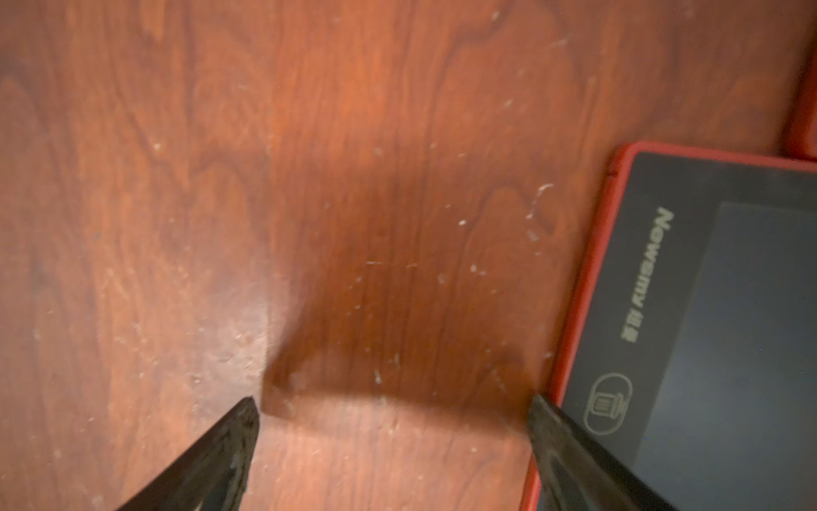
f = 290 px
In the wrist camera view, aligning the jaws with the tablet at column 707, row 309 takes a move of 92 mm right and 35 mm up.
